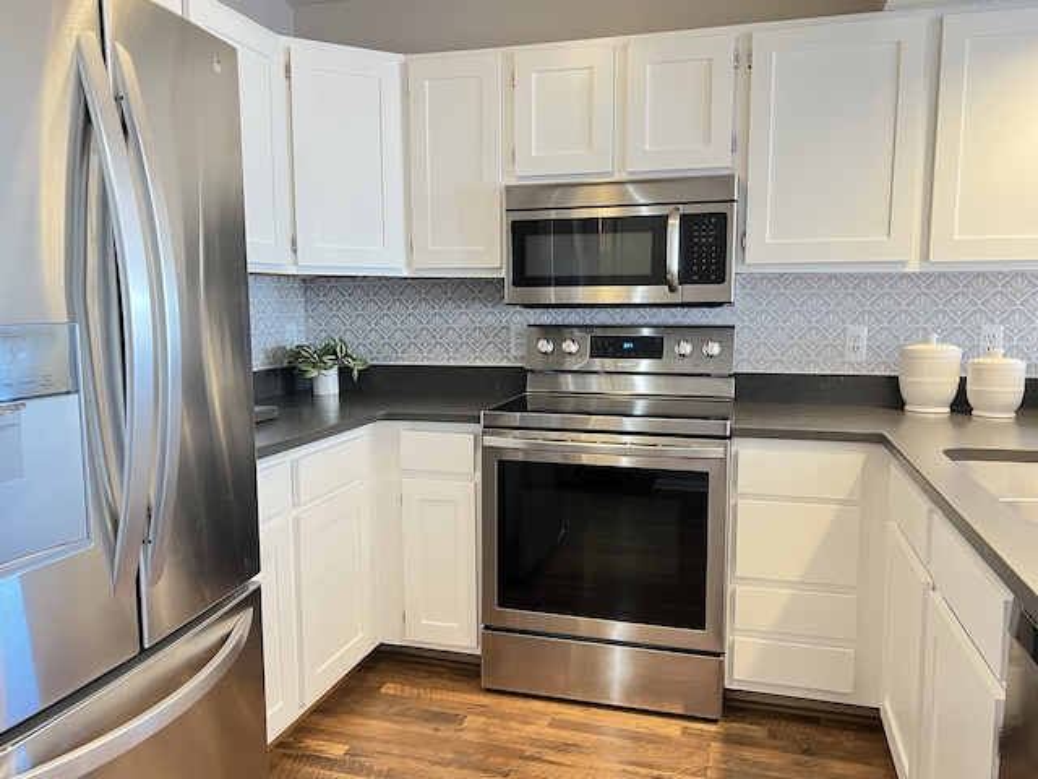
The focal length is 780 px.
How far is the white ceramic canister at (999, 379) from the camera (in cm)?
234.8
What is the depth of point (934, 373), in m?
2.45
